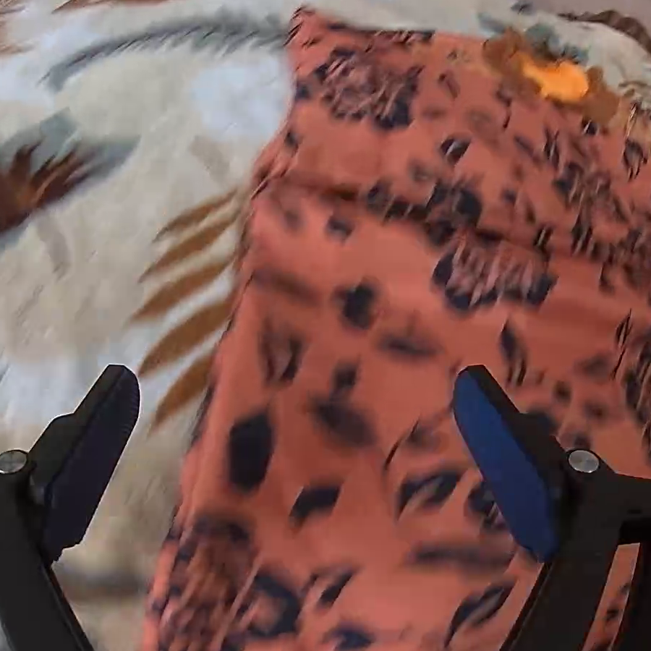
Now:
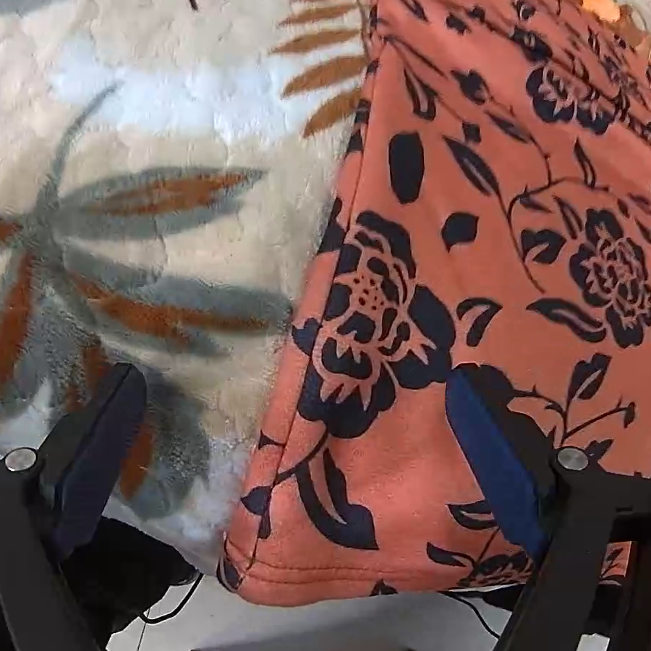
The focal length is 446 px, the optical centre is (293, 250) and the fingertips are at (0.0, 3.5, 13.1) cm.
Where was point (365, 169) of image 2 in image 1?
[202, 468]
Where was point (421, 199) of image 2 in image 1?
[266, 484]
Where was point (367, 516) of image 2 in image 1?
out of view
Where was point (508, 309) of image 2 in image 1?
[369, 571]
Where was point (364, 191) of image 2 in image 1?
[200, 491]
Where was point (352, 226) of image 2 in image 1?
[187, 528]
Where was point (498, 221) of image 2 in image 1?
[367, 482]
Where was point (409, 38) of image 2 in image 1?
[281, 264]
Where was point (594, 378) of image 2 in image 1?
[489, 606]
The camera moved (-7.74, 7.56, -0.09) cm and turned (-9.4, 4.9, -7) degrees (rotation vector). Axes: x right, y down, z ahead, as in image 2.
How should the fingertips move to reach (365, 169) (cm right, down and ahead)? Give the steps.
In image 1: (202, 468)
Lens distortion: large, but it mostly cancels out here
With the camera's turn undone = (202, 468) rotated by (9.4, -4.9, 7) degrees = (148, 373)
Disparity in x = 148 - 365 = -217 px
Pixels from centre = 148 - 293 = -145 px
Depth = (focal length · move right - pixels from centre · move ahead) / disparity = (446 · (-7.74) - (-145) · (-0.09)) / (-217) = (-3452.04 - 13.05) / (-217) = -3465.09 / (-217) = 16.0 cm
Right of the camera = (x - centre x) · depth / focal length = (365 - 293) · 16.0 / 446 = 2.6 cm
Down from the camera = (y - centre y) · depth / focal length = (169 - 250) · 16.0 / 446 = -2.9 cm
Offset = (right, down, depth) - fingertips = (2.6, -2.9, 16.0) - (0.0, 3.5, 13.1) = (2.6, -6.4, 2.9) cm
Would the fingertips close on that exact spot? no
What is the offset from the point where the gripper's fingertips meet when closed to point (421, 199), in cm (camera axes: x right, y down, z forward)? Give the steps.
In image 1: (266, 484)
Lens distortion: large, but it mostly cancels out here
With the camera's turn undone = (266, 484) rotated by (9.4, -4.9, 7) degrees = (208, 393)
Disparity in x = 208 - 421 = -213 px
Pixels from centre = 208 - 293 = -85 px
Depth = (focal length · move right - pixels from centre · move ahead) / disparity = (446 · (-7.74) - (-85) · (-0.09)) / (-213) = (-3452.04 - 7.65) / (-213) = -3459.69 / (-213) = 16.2 cm
Right of the camera ≈ 4.8 cm
Down from the camera ≈ -1.9 cm
Offset = (right, down, depth) - fingertips = (4.8, -1.9, 16.2) - (0.0, 3.5, 13.1) = (4.8, -5.4, 3.1) cm
Would the fingertips close on that exact spot? no
